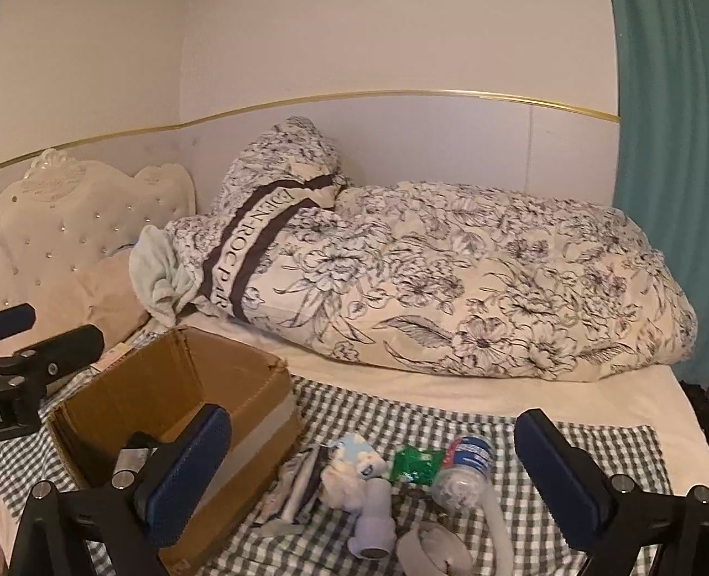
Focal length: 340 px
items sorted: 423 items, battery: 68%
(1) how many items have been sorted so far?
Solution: 423 items have been sorted so far.
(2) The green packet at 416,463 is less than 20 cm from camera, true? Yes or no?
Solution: no
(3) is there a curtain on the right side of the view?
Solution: Yes, a teal curtain hangs on the right.
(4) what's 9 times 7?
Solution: 9 times 7 is 63.
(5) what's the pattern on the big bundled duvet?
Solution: dark line-drawn flowers and leaves
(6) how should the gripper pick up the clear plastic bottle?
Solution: Grip it gently around the body, since thin plastic crumples easily.
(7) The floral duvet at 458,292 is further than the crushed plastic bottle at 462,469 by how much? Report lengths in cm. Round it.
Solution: 25 cm
